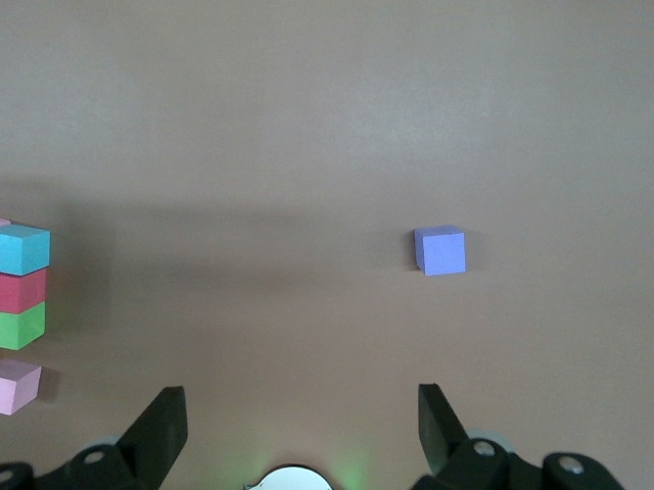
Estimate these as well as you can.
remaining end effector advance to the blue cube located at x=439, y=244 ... 0.410 meters.
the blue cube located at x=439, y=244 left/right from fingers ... Right by 0.174 meters.
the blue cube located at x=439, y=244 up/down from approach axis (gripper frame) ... Up by 0.015 meters.
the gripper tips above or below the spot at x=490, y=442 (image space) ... Above.
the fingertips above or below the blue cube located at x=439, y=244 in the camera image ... Below.
